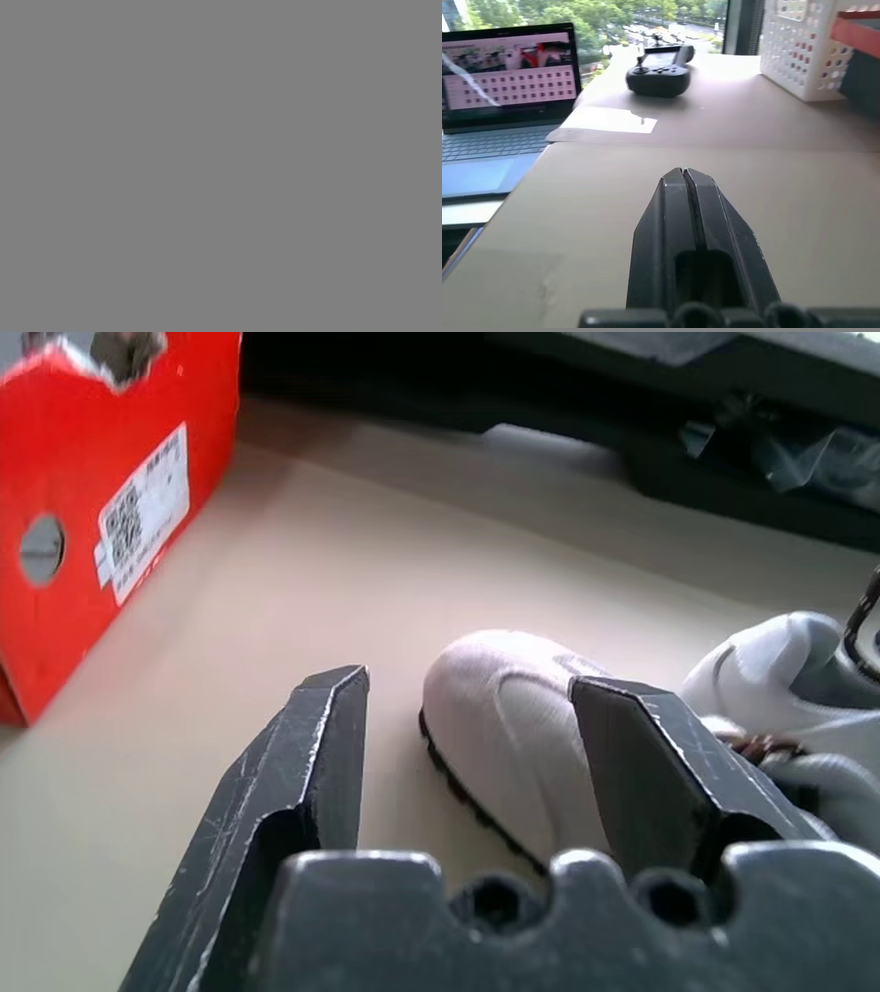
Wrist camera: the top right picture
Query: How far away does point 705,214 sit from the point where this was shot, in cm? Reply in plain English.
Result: Point 705,214 appears at a camera distance of 7.0 cm.
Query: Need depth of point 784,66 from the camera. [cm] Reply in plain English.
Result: In camera coordinates, point 784,66 has a depth of 43.4 cm.
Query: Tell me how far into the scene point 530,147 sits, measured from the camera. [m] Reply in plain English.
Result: The distance from the camera to point 530,147 is 0.620 m.
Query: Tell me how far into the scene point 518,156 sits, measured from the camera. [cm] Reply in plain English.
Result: In this image, the depth of point 518,156 is roughly 58.6 cm.
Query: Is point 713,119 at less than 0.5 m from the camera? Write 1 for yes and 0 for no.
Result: 1
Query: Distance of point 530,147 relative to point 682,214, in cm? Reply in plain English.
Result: The distance of point 682,214 from point 530,147 is about 63.1 cm.
